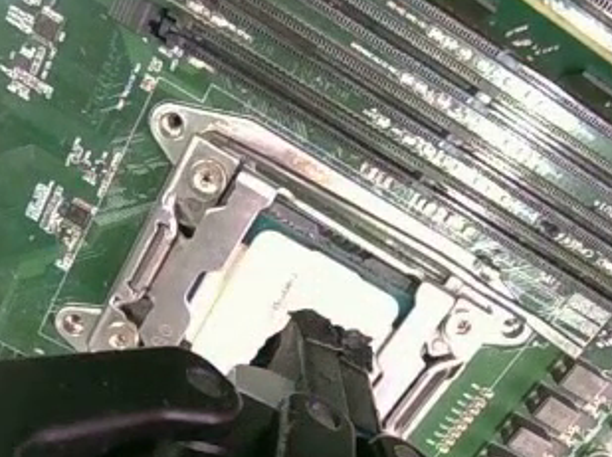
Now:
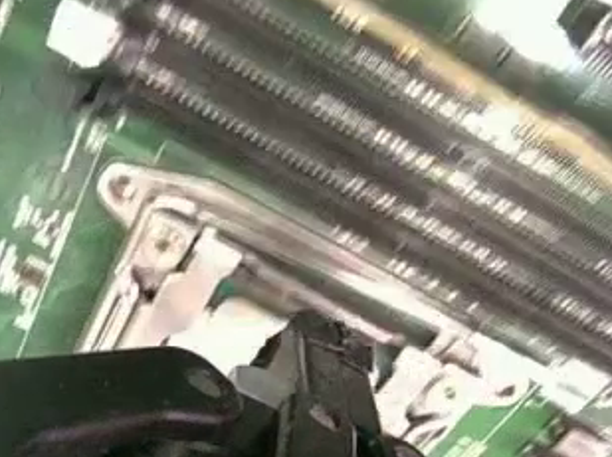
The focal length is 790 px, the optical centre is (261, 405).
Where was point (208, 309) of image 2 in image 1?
[243, 244]
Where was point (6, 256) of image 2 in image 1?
[54, 196]
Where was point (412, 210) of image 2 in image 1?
[432, 149]
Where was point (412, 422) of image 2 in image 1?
[428, 362]
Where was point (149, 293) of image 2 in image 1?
[188, 230]
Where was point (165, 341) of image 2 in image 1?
[201, 277]
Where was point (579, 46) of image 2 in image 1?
out of view
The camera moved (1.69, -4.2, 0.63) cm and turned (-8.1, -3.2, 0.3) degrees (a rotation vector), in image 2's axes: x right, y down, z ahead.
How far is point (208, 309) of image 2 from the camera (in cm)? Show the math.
In image 1: (243, 244)
Lens distortion: small
With the camera's turn undone = (243, 244) rotated by (8.1, 3.2, -0.3) degrees = (286, 123)
Parallax in y = 123 - 309 = -186 px
Pixels from centre = 123 - 405 = -282 px
Depth = (focal length · move down - pixels from centre · move ahead) / parallax = (790 · (-4.2) - (-282) · 0.63) / (-186) = (-3318 - (-177.66)) / (-186) = -3140.34 / (-186) = 16.9 cm
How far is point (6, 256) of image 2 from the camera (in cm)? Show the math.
In image 1: (54, 196)
Lens distortion: small
With the camera's turn undone = (54, 196) rotated by (8.1, 3.2, -0.3) degrees = (90, 76)
Parallax in y = 76 - 256 = -180 px
Pixels from centre = 76 - 405 = -329 px
Depth = (focal length · move down - pixels from centre · move ahead) / parallax = (790 · (-4.2) - (-329) · 0.63) / (-180) = (-3318 - (-207.27)) / (-180) = -3110.73 / (-180) = 17.3 cm
